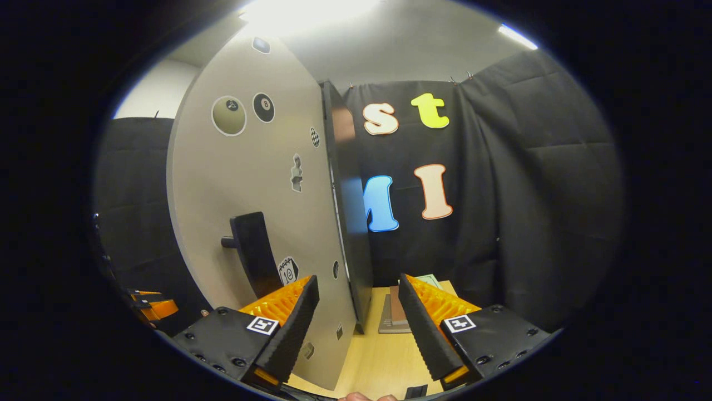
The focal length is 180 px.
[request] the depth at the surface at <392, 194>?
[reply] Approx. 86.9 centimetres.
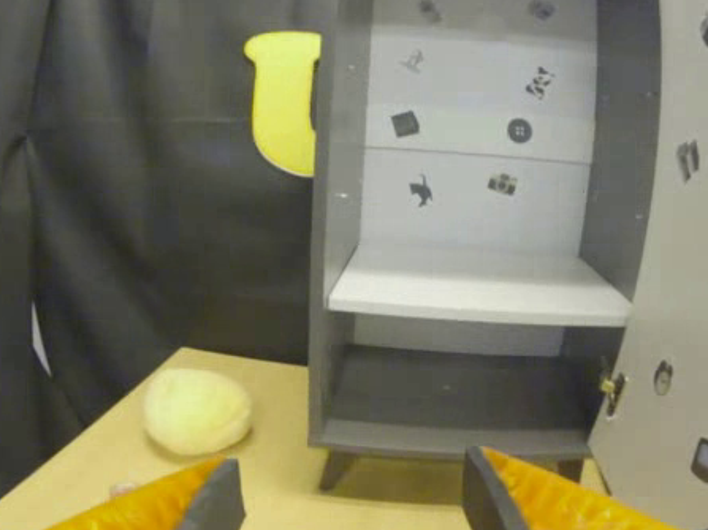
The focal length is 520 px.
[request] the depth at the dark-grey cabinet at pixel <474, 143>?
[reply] Approx. 79.2 centimetres.
